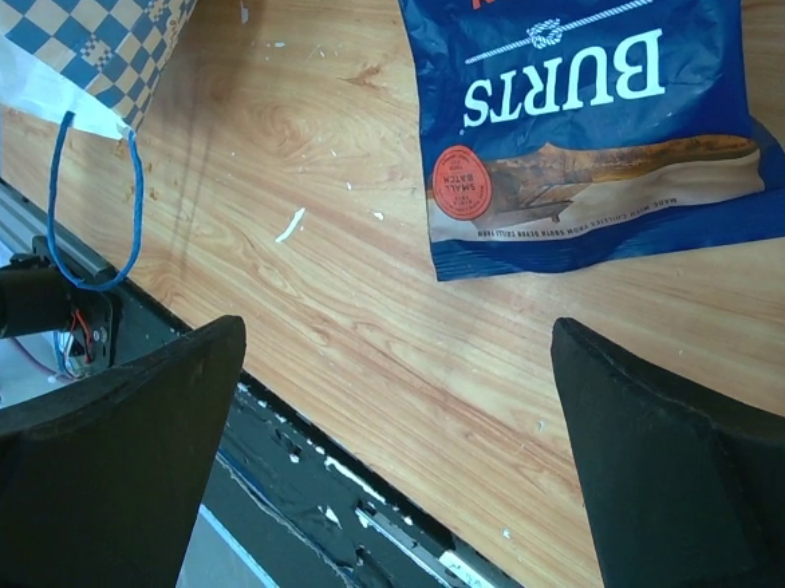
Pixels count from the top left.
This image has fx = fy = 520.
Query: The blue pack near [590, 135]: nearer than 6.5 inches to the end effector's fingertips? Return a boolean.
Result: True
